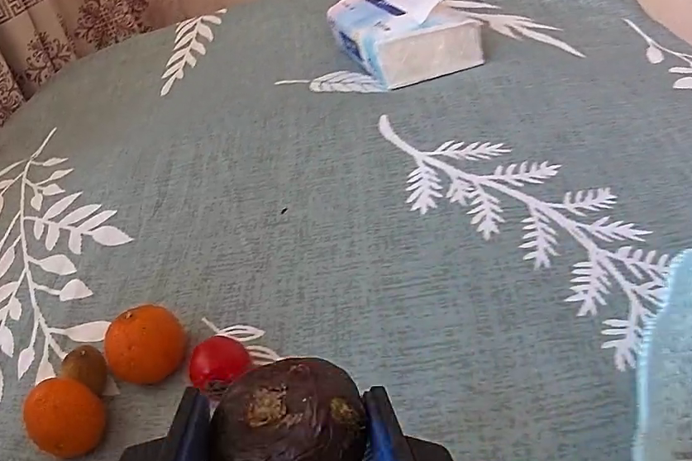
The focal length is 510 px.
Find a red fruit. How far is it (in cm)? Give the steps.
Location: (219, 358)
Edge pixels: (191, 384), (240, 343)
Apparent size = sqrt((240 - 191)^2 + (384 - 343)^2) = 64 px
Real size ≈ 2.8 cm
Depth = focal length * real size / apparent size = 510 * 2.8 / 64 = 22.3 cm
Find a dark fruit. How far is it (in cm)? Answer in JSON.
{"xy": [288, 425], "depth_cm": 10.4}
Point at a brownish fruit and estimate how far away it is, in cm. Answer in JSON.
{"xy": [86, 366], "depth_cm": 23.6}
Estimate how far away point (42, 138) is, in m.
0.508
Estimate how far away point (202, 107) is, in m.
0.432
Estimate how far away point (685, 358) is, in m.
0.137
